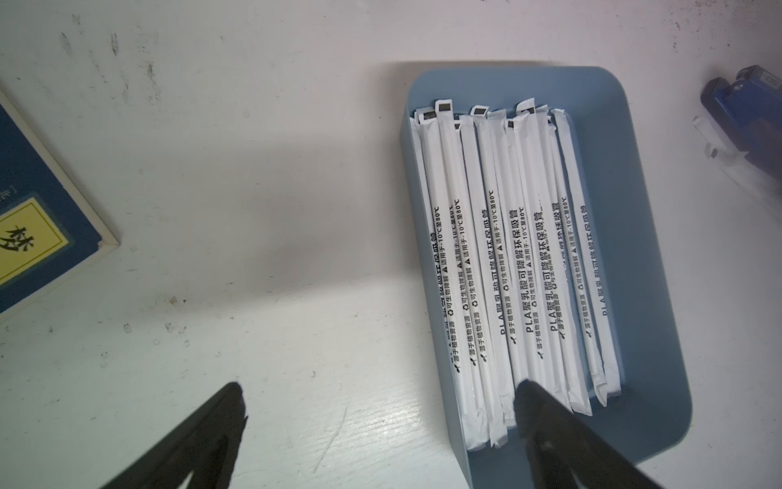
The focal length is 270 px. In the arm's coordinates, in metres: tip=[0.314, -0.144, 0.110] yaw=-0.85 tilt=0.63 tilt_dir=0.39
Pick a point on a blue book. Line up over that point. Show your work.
Blue book: at (66, 226)
Where the gripper would land: (354, 336)
Gap right in the picture ~ -0.164 m
Gap up in the picture ~ 0.066 m
Picture right, in the arm's axes = (cos(yaw), sin(yaw)) = (cos(-0.85), sin(-0.85)) = (0.660, -0.751)
Picture up, in the arm's axes = (-sin(yaw), cos(yaw)) = (0.751, 0.660)
Move = gap right * picture right + gap up * picture up = -0.164 * (0.660, -0.751) + 0.066 * (0.751, 0.660) = (-0.059, 0.167) m
Goal = tip + move = (0.314, -0.144) + (-0.059, 0.167) = (0.255, 0.023) m
Distance to move = sqrt((-0.059)**2 + 0.167**2) = 0.177 m
Lined up before the move (within 0.02 m)? 0.177 >= 0.02, so no
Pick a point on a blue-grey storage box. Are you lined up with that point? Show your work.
Blue-grey storage box: at (642, 423)
Where the gripper would land: (354, 336)
Gap right in the picture ~ 0.223 m
Gap up in the picture ~ -0.069 m
Picture right, in the arm's axes = (cos(yaw), sin(yaw)) = (cos(-0.85), sin(-0.85)) = (0.660, -0.751)
Picture up, in the arm's axes = (-sin(yaw), cos(yaw)) = (0.751, 0.660)
Move = gap right * picture right + gap up * picture up = 0.223 * (0.660, -0.751) + (-0.069) * (0.751, 0.660) = (0.095, -0.213) m
Goal = tip + move = (0.314, -0.144) + (0.095, -0.213) = (0.409, -0.357) m
Distance to move = sqrt(0.095**2 + (-0.213)**2) = 0.233 m
Lined up (within 0.02 m)? 0.233 >= 0.02, so no
